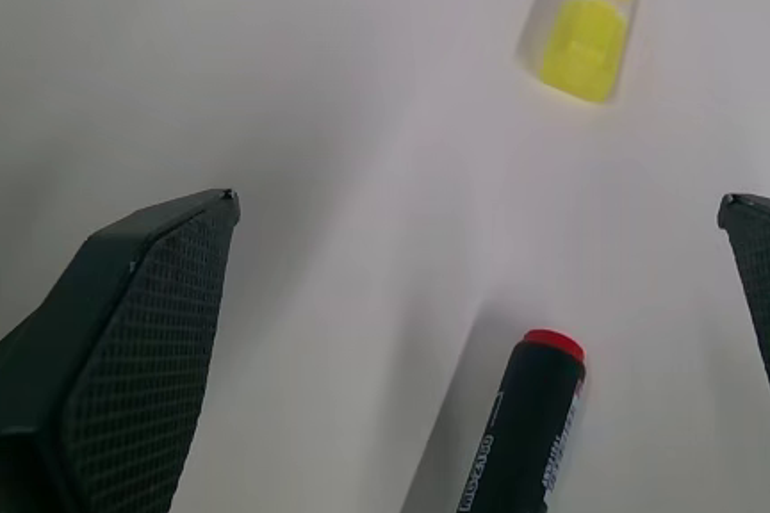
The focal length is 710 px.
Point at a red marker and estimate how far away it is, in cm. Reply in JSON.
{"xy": [505, 478], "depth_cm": 15.7}
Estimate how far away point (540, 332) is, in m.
0.185
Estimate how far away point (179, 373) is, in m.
0.078
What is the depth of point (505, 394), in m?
0.172
